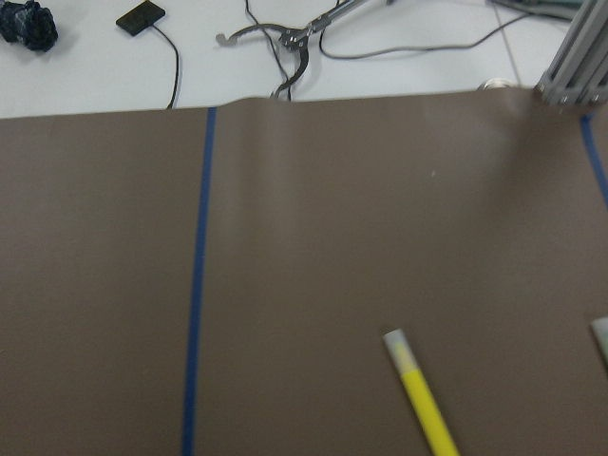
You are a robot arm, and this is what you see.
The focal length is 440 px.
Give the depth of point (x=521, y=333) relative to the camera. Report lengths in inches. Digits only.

14.8

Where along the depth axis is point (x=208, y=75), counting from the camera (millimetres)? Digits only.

692

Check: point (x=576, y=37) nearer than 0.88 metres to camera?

Yes

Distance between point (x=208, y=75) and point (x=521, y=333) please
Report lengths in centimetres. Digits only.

56.7

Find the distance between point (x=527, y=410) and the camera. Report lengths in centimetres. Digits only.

34.7

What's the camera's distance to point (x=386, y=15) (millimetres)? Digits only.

732

